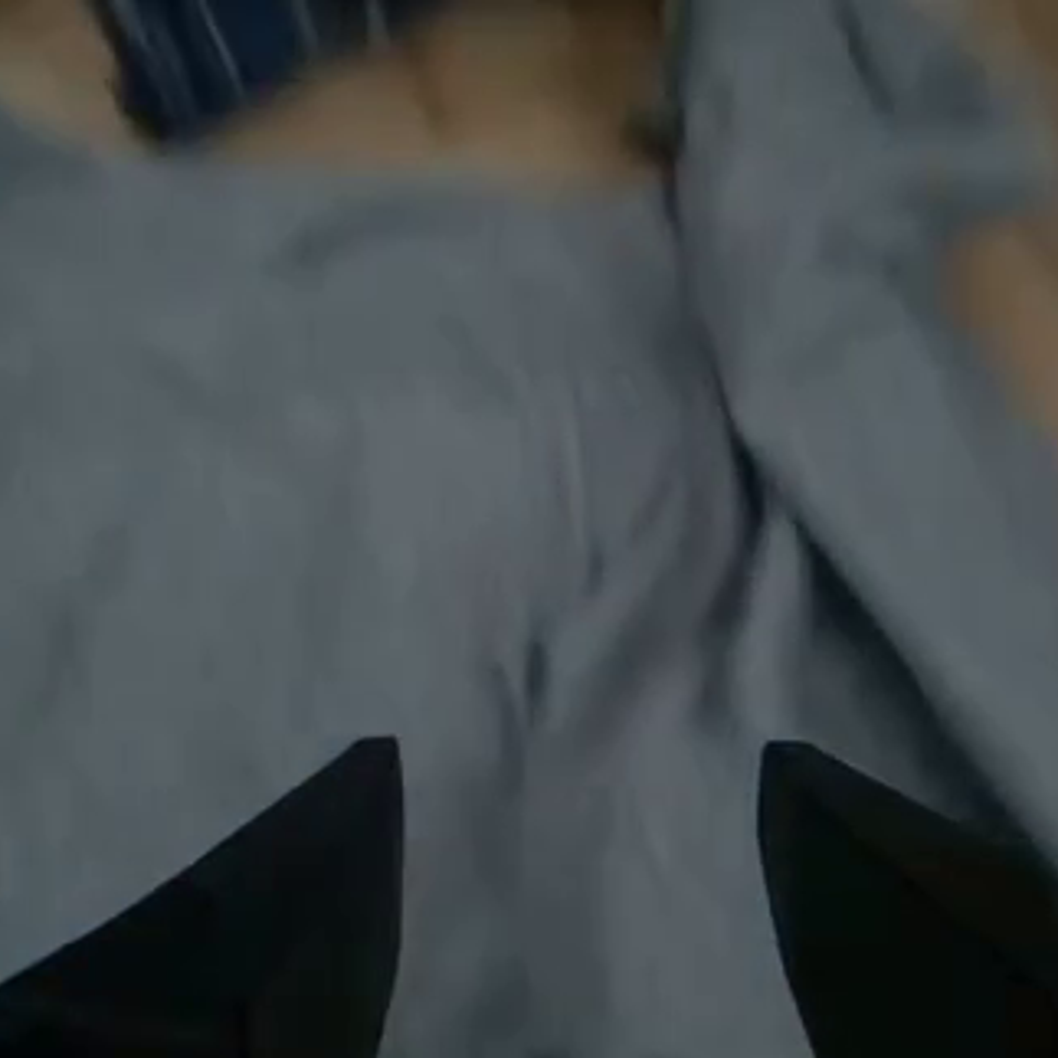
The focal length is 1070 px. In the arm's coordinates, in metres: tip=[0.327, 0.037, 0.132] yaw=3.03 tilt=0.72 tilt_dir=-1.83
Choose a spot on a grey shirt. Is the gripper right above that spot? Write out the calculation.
Grey shirt: at (90, 591)
Spot straight below the gripper: (450, 889)
Gap right in the picture ≈ -0.088 m
Gap up in the picture ≈ 0.068 m
Picture right, in the arm's axes = (cos(yaw), sin(yaw)) = (cos(3.03), sin(3.03)) = (-0.994, 0.111)
Picture up, in the arm's axes = (-sin(yaw), cos(yaw)) = (-0.111, -0.994)
Move = gap right * picture right + gap up * picture up = -0.088 * (-0.994, 0.111) + 0.068 * (-0.111, -0.994) = (0.080, -0.077) m
Goal = tip + move = (0.327, 0.037) + (0.080, -0.077) = (0.407, -0.040) m
Distance to move = sqrt(0.080^2 + (-0.077)^2) = 0.111 m
Lined up (within 0.02 m)? 0.111 >= 0.02, so no
